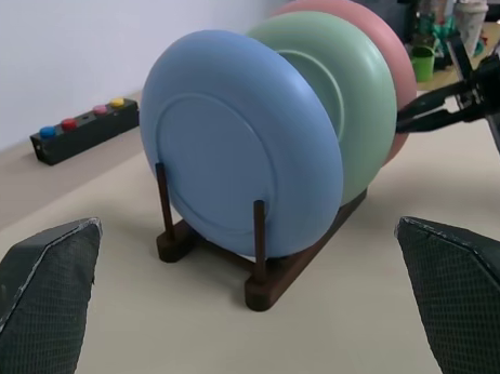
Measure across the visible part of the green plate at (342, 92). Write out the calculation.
Physical size: about 14.5 cm
Opposite edges: (297, 12), (382, 164)
Apparent size = sqrt((382 - 297)^2 + (164 - 12)^2) = 174 px
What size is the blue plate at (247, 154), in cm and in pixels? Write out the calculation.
Physical size: about 17.5 cm
Opposite edges: (181, 39), (302, 249)
Apparent size = sqrt((302 - 181)^2 + (249 - 39)^2) = 242 px
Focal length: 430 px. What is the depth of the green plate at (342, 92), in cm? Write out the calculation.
Distance from the camera = focal length * physical size / apparent size = 430 * 14.5 / 174 = 35.8 cm
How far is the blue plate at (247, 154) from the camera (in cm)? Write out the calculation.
Distance from the camera = focal length * physical size / apparent size = 430 * 17.5 / 242 = 31.1 cm
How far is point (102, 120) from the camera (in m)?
0.649
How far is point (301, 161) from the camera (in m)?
0.273
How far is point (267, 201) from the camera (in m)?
0.301
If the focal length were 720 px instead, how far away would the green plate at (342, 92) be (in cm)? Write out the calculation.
Distance from the camera = focal length * physical size / apparent size = 720 * 14.5 / 174 = 60.0 cm
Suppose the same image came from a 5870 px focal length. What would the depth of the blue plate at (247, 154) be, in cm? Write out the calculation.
Distance from the camera = focal length * physical size / apparent size = 5870 * 17.5 / 242 = 424.5 cm
